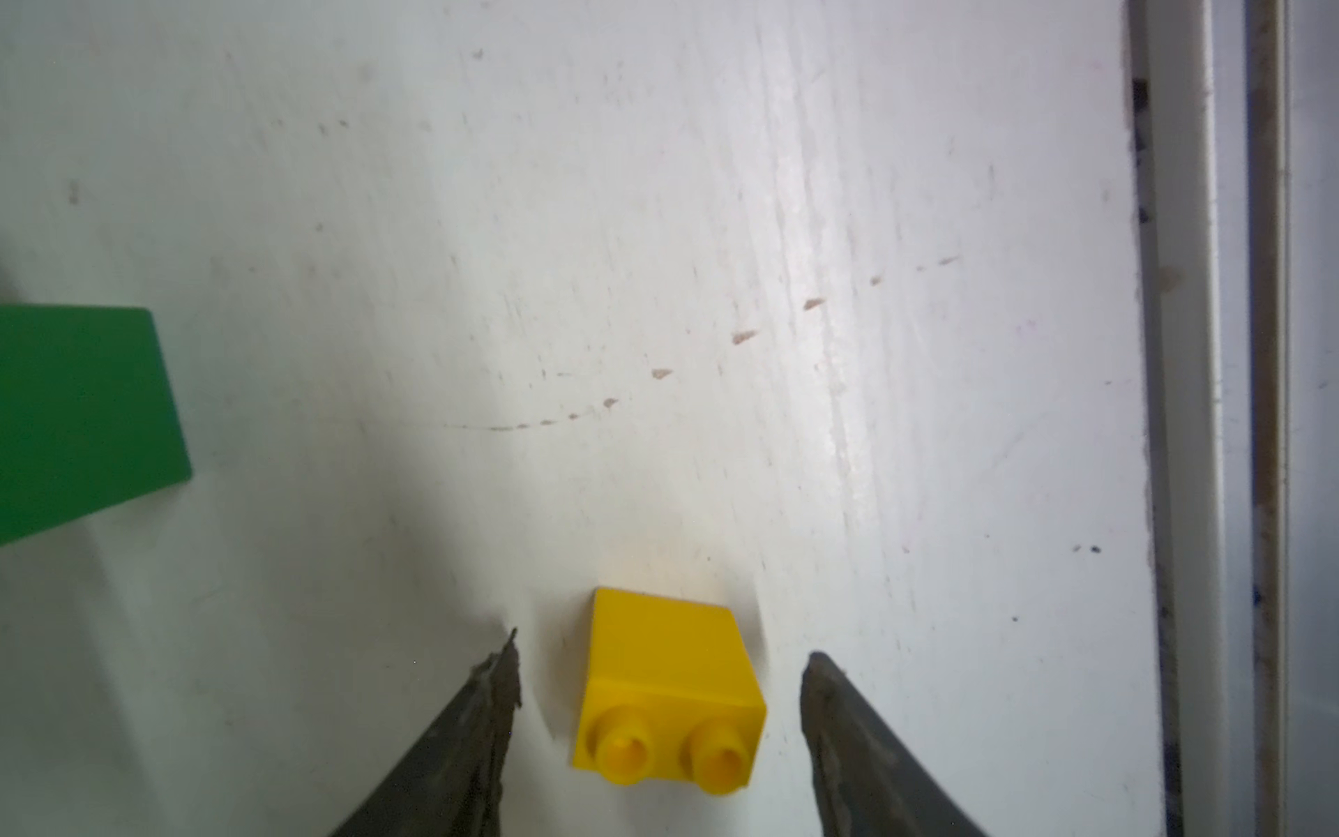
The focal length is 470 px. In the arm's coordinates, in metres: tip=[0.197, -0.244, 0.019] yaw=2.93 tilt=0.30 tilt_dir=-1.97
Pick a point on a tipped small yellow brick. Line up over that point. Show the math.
Tipped small yellow brick: pixel (670, 689)
Going straight down, the gripper lands at: (662, 678)
Gap right in the picture ≈ 0.001 m
Gap up in the picture ≈ 0.010 m, ignoring height (the point only appears below the landing spot because of the viewpoint)
Picture right, in the arm's axes = (cos(yaw), sin(yaw)) = (cos(2.93), sin(2.93)) = (-0.978, 0.210)
Picture up, in the arm's axes = (-sin(yaw), cos(yaw)) = (-0.210, -0.978)
Move = gap right * picture right + gap up * picture up = 0.001 * (-0.978, 0.210) + 0.010 * (-0.210, -0.978) = (-0.003, -0.010) m
Goal = tip + move = (0.197, -0.244) + (-0.003, -0.010) = (0.194, -0.254) m
Length of the move = sqrt((-0.003)^2 + (-0.010)^2) = 0.010 m
Lined up already (within 0.02 m)? 0.010 < 0.02, so yes
